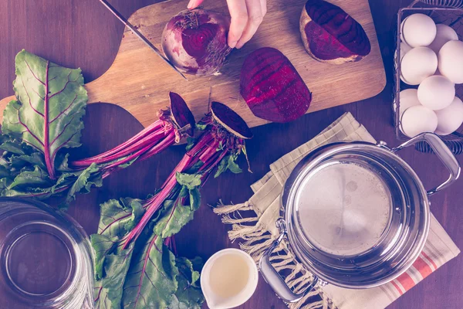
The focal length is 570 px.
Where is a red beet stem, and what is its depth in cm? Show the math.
Location: (170, 184)
Opposite edges: (123, 247), (212, 136)
Size in the image = √((212 − 123)² + (247 − 136)²) = 142 px
Physical size ≈ 17.8 cm
Depth = focal length × physical size / size in the image = 570 × 17.8 / 142 = 71.5 cm
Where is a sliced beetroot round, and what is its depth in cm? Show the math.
Location: (273, 86)
Opposite edges: (249, 54), (297, 117)
Size in the image = √((297 − 249)² + (117 − 54)²) = 79 px
Physical size ≈ 9.7 cm
Depth = focal length × physical size / size in the image = 570 × 9.7 / 79 = 70.0 cm
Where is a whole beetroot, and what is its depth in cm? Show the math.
Location: (197, 41)
Opposite edges: (161, 39), (231, 49)
Size in the image = √((231 − 161)² + (49 − 39)²) = 71 px
Physical size ≈ 8.3 cm
Depth = focal length × physical size / size in the image = 570 × 8.3 / 71 = 66.6 cm
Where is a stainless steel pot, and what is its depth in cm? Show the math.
Location: (355, 215)
Opposite edges: (265, 280), (447, 148)
Size in the image = √((447 − 265)² + (280 − 148)²) = 225 px
Physical size ≈ 27.7 cm
Depth = focal length × physical size / size in the image = 570 × 27.7 / 225 = 70.2 cm
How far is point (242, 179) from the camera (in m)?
0.740
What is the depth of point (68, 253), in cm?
73.0
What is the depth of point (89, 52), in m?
0.737
